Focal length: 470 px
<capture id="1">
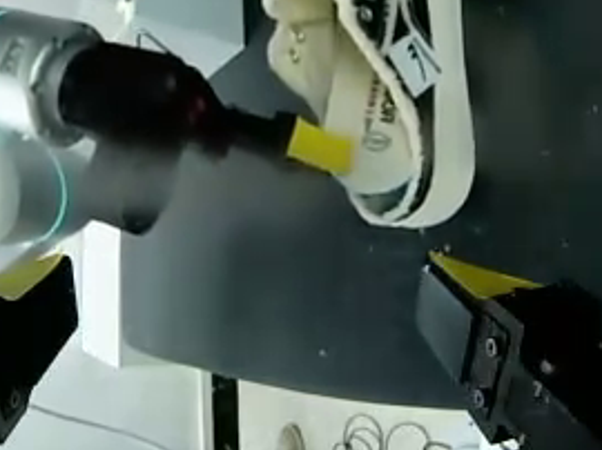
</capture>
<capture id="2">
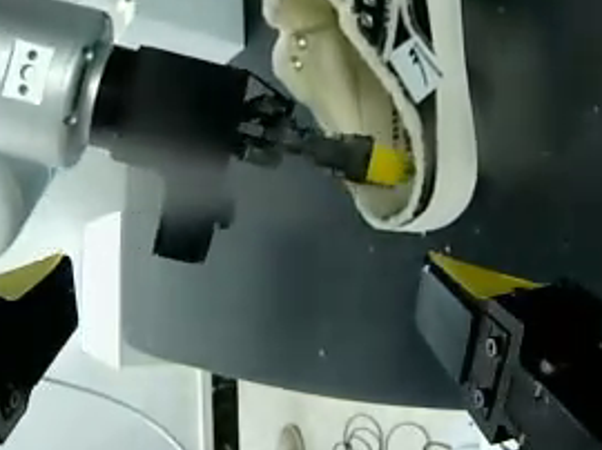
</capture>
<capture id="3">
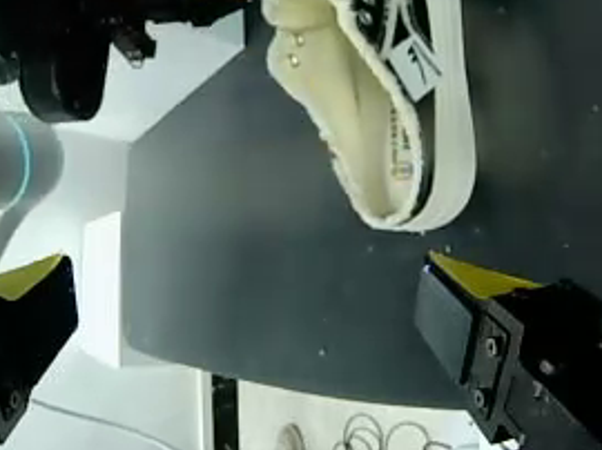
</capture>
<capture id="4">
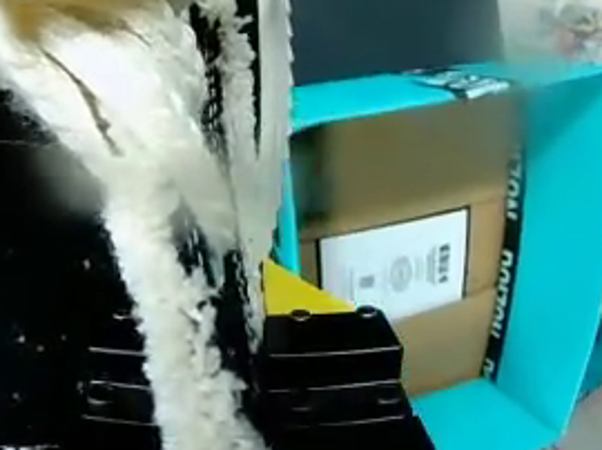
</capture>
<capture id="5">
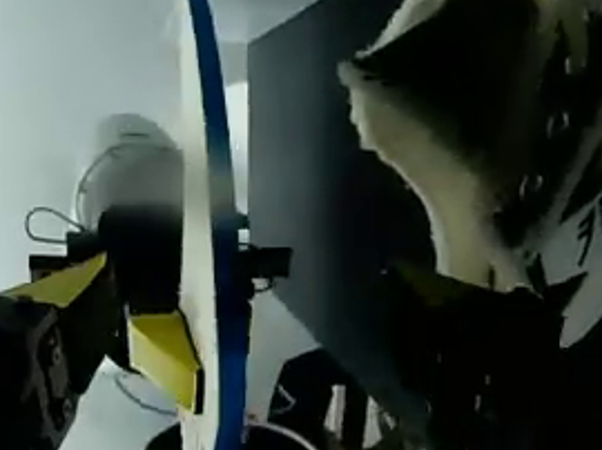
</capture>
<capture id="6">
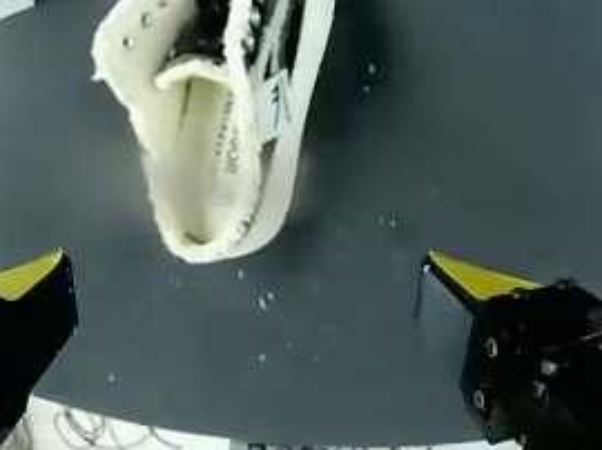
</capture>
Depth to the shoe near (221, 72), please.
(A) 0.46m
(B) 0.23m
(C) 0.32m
B
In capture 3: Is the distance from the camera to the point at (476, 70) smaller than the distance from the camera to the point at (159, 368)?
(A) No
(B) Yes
B
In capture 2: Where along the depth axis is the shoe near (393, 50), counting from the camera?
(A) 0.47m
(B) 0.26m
B
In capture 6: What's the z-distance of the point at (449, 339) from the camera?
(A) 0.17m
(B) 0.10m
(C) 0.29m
B
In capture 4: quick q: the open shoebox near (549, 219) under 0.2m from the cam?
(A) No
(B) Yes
A
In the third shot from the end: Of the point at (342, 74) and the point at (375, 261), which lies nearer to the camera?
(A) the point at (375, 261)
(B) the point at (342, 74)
B
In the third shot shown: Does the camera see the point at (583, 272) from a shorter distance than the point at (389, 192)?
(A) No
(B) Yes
B
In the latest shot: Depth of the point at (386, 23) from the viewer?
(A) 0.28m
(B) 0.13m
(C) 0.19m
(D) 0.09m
A
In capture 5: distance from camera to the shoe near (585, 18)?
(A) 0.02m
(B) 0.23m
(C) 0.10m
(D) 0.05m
C
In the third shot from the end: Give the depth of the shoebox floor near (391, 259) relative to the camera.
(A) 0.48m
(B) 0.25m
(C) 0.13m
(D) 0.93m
A
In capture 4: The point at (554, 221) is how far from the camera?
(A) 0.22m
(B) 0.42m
B
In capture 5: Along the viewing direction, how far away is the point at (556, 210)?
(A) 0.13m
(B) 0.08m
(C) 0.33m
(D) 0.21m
A
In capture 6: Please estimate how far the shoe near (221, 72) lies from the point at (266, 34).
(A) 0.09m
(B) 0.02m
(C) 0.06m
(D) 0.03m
D
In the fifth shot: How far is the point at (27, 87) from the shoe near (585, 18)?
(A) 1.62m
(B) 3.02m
A
